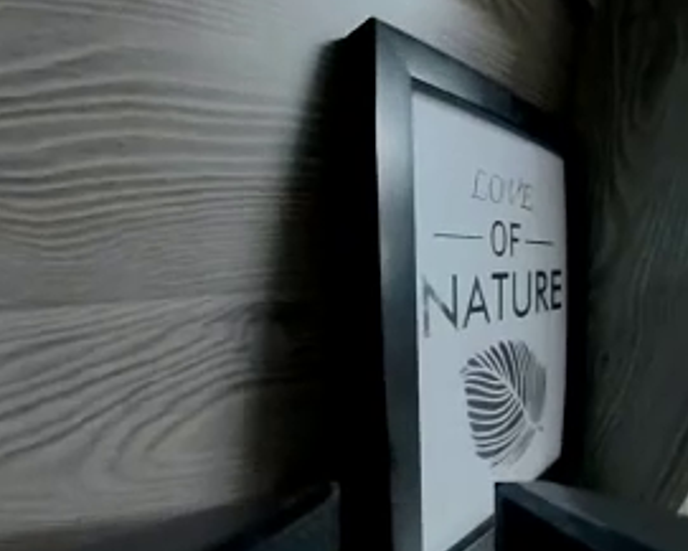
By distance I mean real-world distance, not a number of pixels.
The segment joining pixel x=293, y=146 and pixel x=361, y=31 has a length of 4.1 centimetres.
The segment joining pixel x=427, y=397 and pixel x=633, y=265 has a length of 14.4 centimetres.
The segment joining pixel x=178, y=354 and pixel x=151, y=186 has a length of 4.6 centimetres.
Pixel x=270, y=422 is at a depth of 12.7 centimetres.
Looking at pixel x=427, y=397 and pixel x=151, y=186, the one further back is pixel x=427, y=397.
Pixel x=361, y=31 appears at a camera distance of 10.6 centimetres.
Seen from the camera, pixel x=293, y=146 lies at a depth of 11.2 centimetres.
